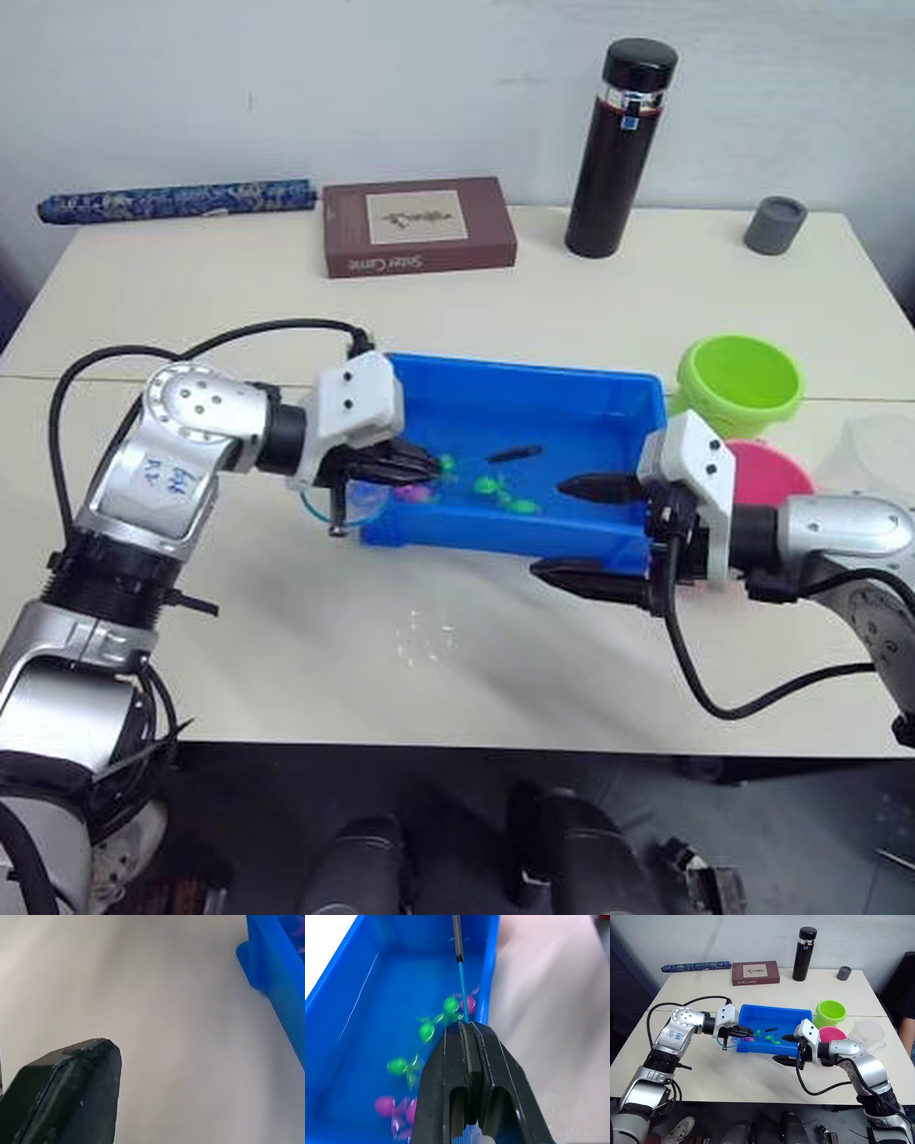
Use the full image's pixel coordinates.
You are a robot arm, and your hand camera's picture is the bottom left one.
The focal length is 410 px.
Prompt: How far does the camera sit from the spot at pixel (166, 1139)? Report lengths in inches.
Response: 8.8

Prompt: Report the depth value at the spot at pixel (198, 1002). Report lengths in inches.
Response: 10.6

Prompt: Let me know the depth of the spot at pixel (36, 928). Report lengths in inches.
Response: 14.0

Prompt: Guess how far the spot at pixel (12, 1045) is from the lens. Report lengths in inches.
Response: 11.6

Prompt: Can you estimate how far the spot at pixel (36, 928) is from the spot at pixel (198, 1002)? Report lengths in inches.
Response: 6.5

Prompt: Please report the distance between the lens and the spot at pixel (130, 968). Report lengths in inches.
Response: 11.9

Prompt: the depth at the spot at pixel (49, 978)? Report lengths in inches.
Response: 12.5

Prompt: distance from camera to the spot at pixel (118, 918)? Report lengths in inches.
Response: 13.2

